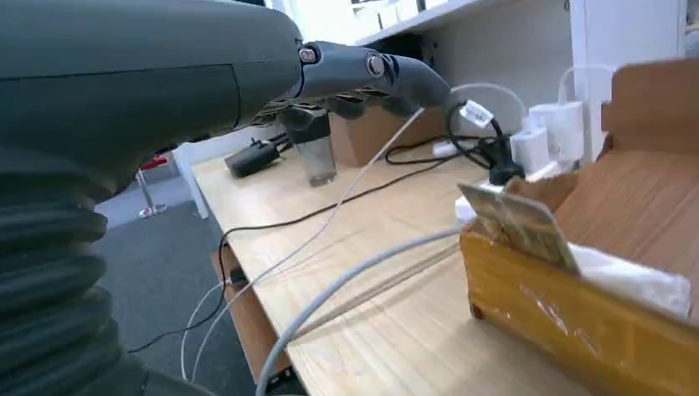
Let me know the depth of the spot at pixel [665, 267]. Reply in plain English. The range from the camera to the spot at pixel [665, 267] is 18.0cm.
From this vantage point, how far off is the spot at pixel [562, 255]? Reply in plain English. From where the picture was taken, the spot at pixel [562, 255] is about 15.8cm away.
Which has the lower depth value, the spot at pixel [321, 122] or the spot at pixel [421, 40]? Reply in plain English. When the spot at pixel [321, 122] and the spot at pixel [421, 40] are compared by distance to the camera, the closer is the spot at pixel [321, 122].
Would you say the spot at pixel [667, 333] sits under 20cm away from the camera? yes
Measure how far the spot at pixel [421, 40] and the spot at pixel [562, 255] are from each other. Reply in plain English. Straight-line distance, the spot at pixel [421, 40] to the spot at pixel [562, 255]: 76.0cm.
